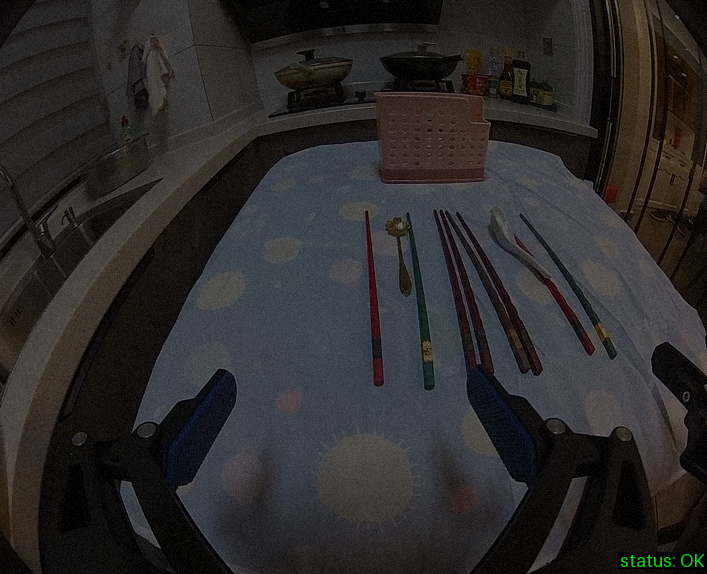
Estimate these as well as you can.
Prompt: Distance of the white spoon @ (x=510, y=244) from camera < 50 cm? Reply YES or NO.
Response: YES

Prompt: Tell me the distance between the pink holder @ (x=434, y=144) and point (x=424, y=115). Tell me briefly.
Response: It's about 5.0 cm.

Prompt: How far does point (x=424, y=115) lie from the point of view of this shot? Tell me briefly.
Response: The camera is 35.3 cm from point (x=424, y=115).

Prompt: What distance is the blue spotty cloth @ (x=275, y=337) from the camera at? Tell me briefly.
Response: It's about 23.8 cm away.

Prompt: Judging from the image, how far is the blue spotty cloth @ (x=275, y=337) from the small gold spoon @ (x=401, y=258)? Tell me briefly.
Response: Somewhere around 15.1 cm.

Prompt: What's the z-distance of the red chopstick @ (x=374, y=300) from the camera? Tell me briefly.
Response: Its depth is about 25.5 cm.

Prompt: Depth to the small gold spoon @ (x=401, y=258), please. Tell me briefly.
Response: I'd say 29.5 cm.

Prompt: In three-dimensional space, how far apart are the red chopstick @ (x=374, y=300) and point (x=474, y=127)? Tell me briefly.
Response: 33.2 cm or so.

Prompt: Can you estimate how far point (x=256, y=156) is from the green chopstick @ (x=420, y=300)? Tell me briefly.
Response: Looks like 82.9 cm.

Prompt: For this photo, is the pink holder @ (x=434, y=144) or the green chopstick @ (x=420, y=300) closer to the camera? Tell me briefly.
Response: It looks like the green chopstick is nearer.

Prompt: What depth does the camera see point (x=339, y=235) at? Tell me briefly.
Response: Looks like 33.8 cm.

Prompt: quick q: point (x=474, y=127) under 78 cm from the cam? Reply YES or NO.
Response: YES

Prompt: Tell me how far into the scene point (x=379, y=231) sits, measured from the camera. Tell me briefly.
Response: Around 33.6 cm.

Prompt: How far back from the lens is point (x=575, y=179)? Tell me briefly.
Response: I'd say 44.6 cm.

